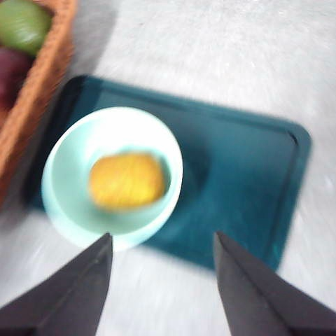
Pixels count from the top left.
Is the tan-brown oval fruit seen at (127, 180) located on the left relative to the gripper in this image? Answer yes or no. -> yes
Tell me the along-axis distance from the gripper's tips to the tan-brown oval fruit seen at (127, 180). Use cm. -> about 14.5 cm
